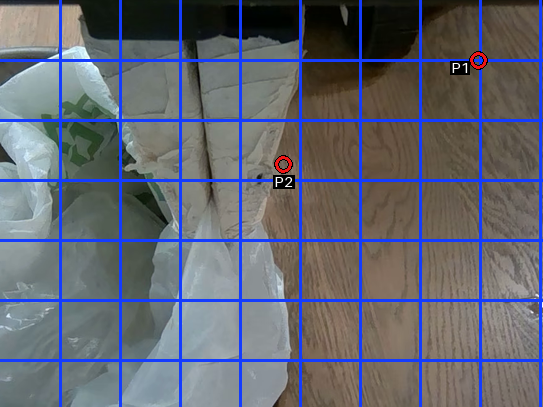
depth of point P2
The camera is 19.1 inches from point P2.
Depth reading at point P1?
Roughly 21.4 inches from the viewpoint.
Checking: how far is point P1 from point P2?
Close to 11.9 inches.
